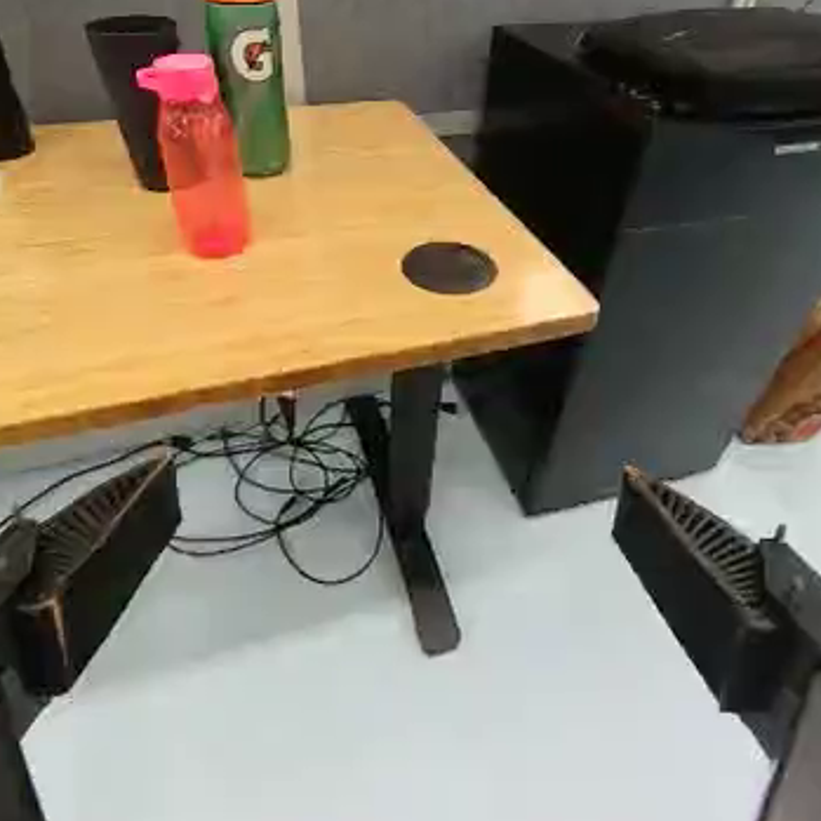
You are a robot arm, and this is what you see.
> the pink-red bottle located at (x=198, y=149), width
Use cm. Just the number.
6.6
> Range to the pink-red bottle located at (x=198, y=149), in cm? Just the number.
50.2
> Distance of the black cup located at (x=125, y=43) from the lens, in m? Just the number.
0.563
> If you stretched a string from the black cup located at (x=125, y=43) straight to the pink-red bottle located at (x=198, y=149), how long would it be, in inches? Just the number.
6.8
